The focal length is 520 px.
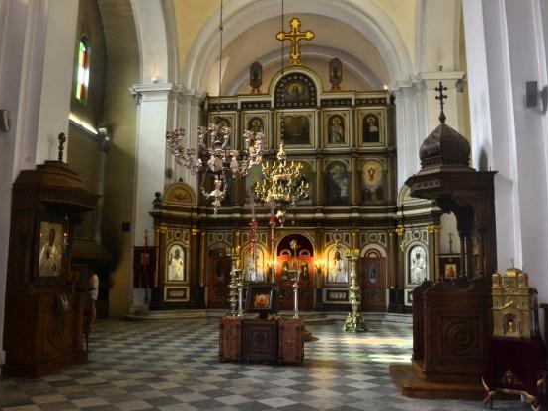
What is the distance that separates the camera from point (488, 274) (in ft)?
22.5

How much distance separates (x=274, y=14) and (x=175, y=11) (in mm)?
3794

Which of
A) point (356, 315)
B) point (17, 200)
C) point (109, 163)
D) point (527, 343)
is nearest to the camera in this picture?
point (527, 343)

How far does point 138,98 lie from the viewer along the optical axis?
16.6 meters

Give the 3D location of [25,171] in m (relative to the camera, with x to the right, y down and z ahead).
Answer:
(-3.67, -0.50, 7.53)

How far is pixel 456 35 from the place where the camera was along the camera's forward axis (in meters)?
15.8

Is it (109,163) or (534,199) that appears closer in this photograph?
(534,199)

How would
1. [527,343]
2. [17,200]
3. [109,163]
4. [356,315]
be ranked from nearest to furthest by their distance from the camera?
[527,343] → [17,200] → [356,315] → [109,163]

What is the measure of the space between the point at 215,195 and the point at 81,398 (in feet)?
14.1

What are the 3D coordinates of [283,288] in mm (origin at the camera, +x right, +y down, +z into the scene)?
(322, 2737, 16965)

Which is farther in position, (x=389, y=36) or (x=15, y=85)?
(x=389, y=36)

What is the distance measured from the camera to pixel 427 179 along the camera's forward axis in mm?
7156

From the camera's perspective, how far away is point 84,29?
609 inches

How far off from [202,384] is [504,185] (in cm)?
472

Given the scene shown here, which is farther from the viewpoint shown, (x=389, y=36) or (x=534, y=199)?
(x=389, y=36)

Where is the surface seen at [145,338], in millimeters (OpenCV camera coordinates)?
(-2766, 2861, 11072)

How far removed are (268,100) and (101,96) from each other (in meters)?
5.59

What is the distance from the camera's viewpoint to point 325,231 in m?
17.2

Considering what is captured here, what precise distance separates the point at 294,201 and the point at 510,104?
284 inches

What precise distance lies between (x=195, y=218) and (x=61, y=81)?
862cm

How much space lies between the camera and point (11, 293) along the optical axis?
7279 millimetres

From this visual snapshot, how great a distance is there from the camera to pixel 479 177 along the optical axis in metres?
6.96

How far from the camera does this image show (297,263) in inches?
677
